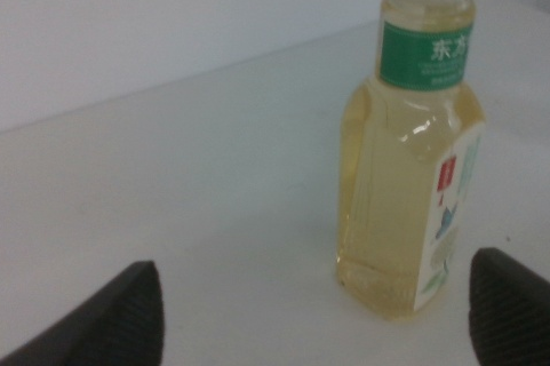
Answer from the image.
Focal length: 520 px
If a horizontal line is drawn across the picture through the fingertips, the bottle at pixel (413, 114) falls above it.
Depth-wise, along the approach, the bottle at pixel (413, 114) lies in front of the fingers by 0.12 m.
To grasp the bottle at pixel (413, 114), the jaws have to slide right.
